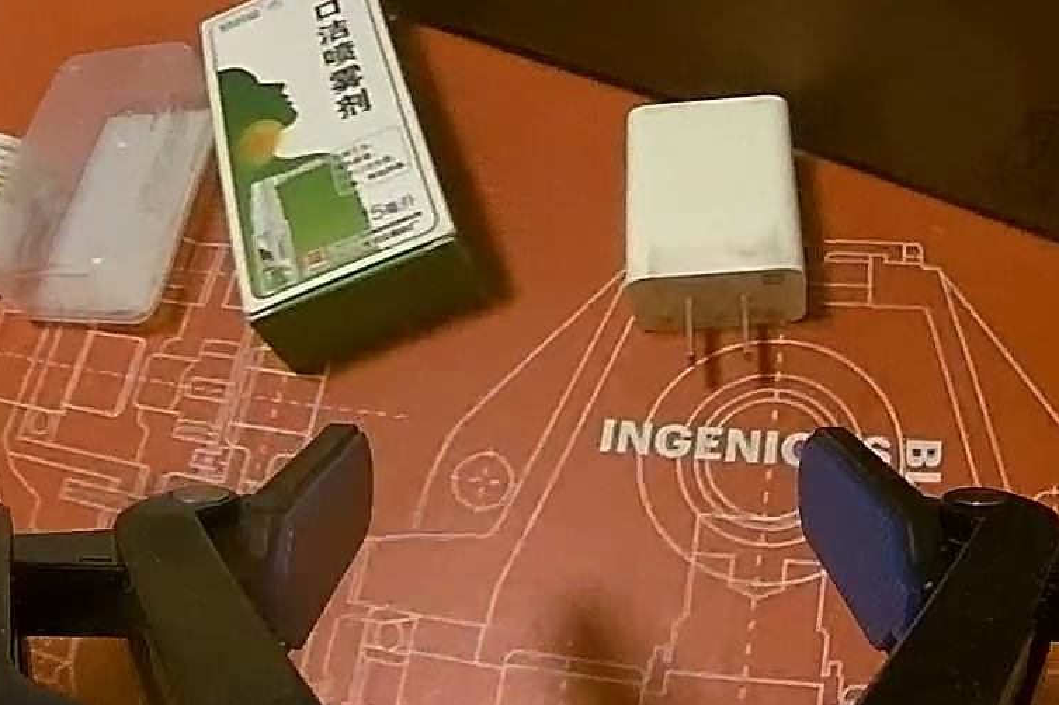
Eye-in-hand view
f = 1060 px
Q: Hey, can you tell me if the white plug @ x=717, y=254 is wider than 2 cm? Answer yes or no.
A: yes
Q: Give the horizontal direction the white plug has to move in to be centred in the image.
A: left
